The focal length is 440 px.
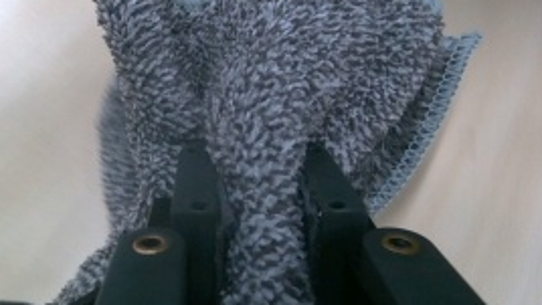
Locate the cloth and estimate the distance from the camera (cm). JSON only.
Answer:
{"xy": [286, 57], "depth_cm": 9.8}

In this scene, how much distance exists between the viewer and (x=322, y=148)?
0.315ft

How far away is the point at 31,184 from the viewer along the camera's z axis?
13.5 centimetres

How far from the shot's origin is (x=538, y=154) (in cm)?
17.1

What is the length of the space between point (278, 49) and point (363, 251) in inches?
1.91

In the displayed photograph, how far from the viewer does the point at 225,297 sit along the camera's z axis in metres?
0.076

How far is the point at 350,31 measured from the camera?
106 millimetres

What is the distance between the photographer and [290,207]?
8.3 centimetres

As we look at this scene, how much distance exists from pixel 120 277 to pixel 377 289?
0.122 ft

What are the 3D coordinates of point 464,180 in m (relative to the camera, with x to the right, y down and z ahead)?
(0.065, 0.010, 0.161)

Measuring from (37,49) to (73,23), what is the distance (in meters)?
0.019

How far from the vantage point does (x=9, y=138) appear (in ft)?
0.462

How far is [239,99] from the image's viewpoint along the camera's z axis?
0.304ft

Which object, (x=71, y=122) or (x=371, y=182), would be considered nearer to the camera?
(x=371, y=182)

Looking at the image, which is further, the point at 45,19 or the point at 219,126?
the point at 45,19

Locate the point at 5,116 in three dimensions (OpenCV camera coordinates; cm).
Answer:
(-9.4, -1.3, 14.4)

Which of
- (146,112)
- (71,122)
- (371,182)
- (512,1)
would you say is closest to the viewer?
(146,112)

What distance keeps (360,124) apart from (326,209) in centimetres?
3.4
